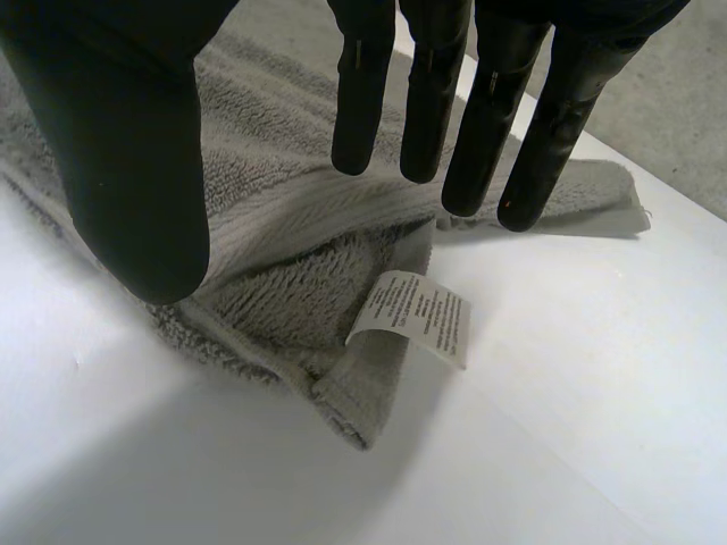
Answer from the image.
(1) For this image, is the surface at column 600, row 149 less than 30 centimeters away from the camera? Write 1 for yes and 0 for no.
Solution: 0
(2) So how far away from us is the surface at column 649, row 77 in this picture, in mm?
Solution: Roughly 541 millimeters from the viewpoint.
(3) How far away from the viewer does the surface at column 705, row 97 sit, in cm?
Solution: Around 51.9 centimeters.
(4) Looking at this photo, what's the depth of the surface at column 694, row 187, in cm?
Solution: The camera is 55.7 centimeters from the surface at column 694, row 187.
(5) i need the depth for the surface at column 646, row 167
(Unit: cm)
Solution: Estimated at 57.6 centimeters.
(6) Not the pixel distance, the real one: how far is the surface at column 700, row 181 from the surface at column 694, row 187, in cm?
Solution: Just about 1.0 centimeters.
